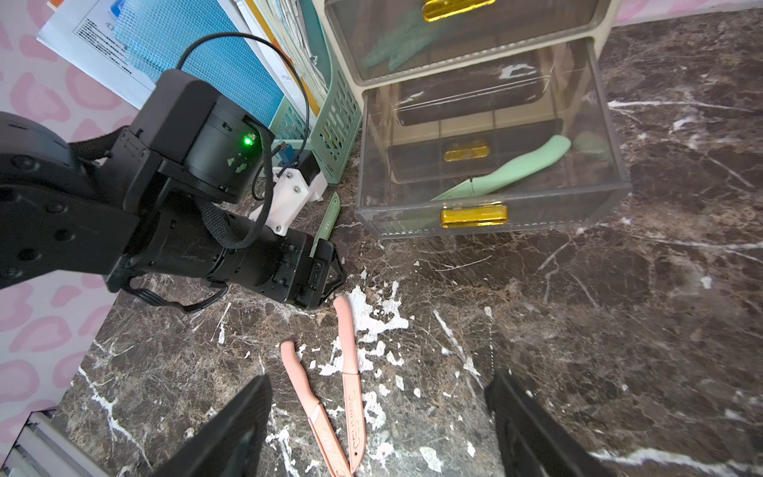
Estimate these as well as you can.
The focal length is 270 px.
- In the picture from the camera on the wrist, what's the up/down difference between the bottom drawer at (569, 211) and the gripper's direction line (millimeters)?
- Up 16 millimetres.
- How far is the bottom drawer at (569, 211) displaced sideways from the gripper fingers (millimeters)?
- Right 141 millimetres.
- In gripper-forward terms, how far away is the bottom drawer at (569, 211) from the tips (millimeters)?
- 126 millimetres.
